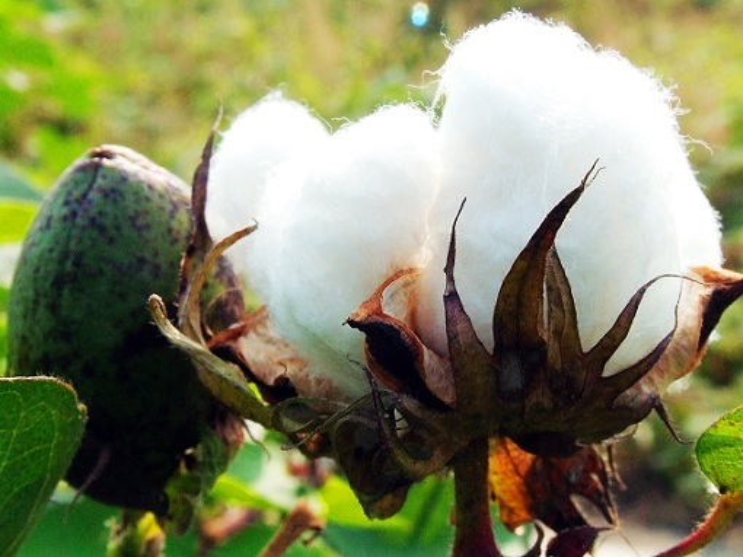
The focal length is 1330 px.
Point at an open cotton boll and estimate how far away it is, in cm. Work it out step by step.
Pixel: (544, 156)
Opposite edges: (480, 28), (654, 343)
Apparent size = sqrt((654 - 480)**2 + (343 - 28)**2) = 360 px
Actual size ~ 4.5 cm
Distance from the camera = focal length * actual size / apparent size = 1330 * 4.5 / 360 = 16.6 cm
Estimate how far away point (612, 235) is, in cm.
16.4
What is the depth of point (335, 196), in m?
0.17
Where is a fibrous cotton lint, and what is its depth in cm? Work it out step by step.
Pixel: (501, 178)
Opposite edges: (217, 231), (689, 169)
Apparent size = sqrt((689 - 217)**2 + (231 - 169)**2) = 476 px
Actual size ~ 6.0 cm
Distance from the camera = focal length * actual size / apparent size = 1330 * 6.0 / 476 = 16.8 cm
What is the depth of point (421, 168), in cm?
16.8
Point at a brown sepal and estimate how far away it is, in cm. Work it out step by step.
Pixel: (402, 344)
Opposite edges: (376, 290), (434, 409)
Apparent size = sqrt((434 - 376)**2 + (409 - 290)**2) = 132 px
Actual size ~ 1.6 cm
Distance from the camera = focal length * actual size / apparent size = 1330 * 1.6 / 132 = 16.1 cm
